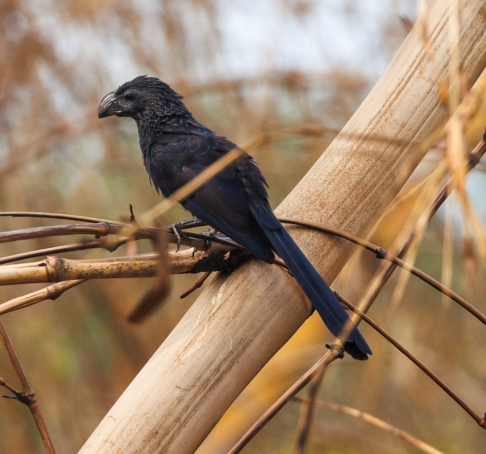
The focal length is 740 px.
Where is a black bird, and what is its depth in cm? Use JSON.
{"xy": [220, 192], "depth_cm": 61.1}
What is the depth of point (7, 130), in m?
0.907
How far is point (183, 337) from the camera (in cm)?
42.7
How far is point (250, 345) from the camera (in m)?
0.425
